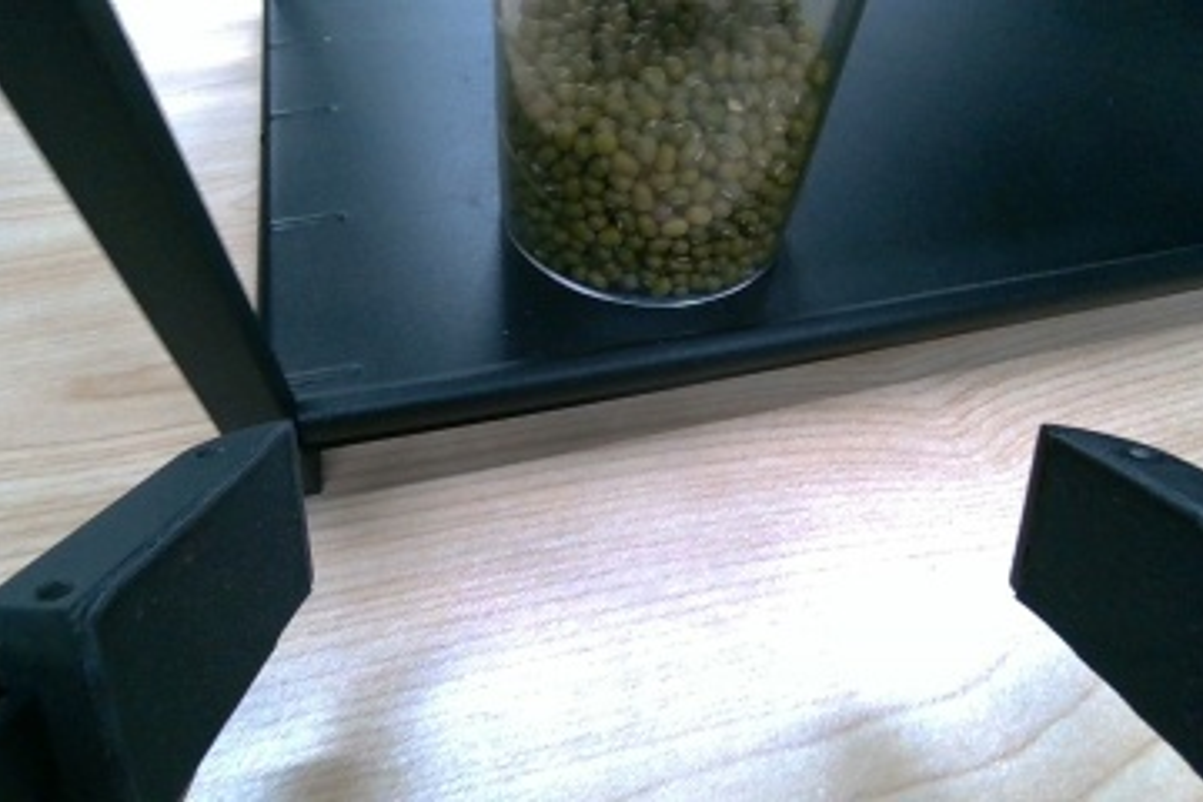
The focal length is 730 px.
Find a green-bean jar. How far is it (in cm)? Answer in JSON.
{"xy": [663, 91], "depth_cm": 11.6}
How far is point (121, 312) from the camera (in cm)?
15.7
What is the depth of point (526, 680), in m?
0.11
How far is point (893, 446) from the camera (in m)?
0.14
